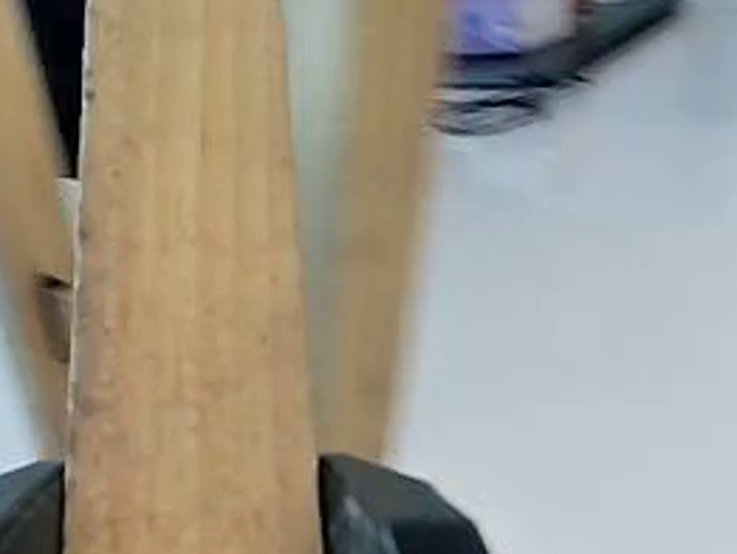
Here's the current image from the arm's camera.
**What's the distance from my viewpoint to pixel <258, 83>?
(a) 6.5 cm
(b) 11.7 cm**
(b)

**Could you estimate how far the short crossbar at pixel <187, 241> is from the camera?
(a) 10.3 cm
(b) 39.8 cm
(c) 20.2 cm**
(a)

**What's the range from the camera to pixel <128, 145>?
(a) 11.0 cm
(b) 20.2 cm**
(a)

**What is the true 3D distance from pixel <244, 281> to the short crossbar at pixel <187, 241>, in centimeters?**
0.9 cm

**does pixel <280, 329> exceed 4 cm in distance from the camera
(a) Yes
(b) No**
(a)

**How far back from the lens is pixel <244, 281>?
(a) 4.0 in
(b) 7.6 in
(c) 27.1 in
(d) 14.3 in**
(a)

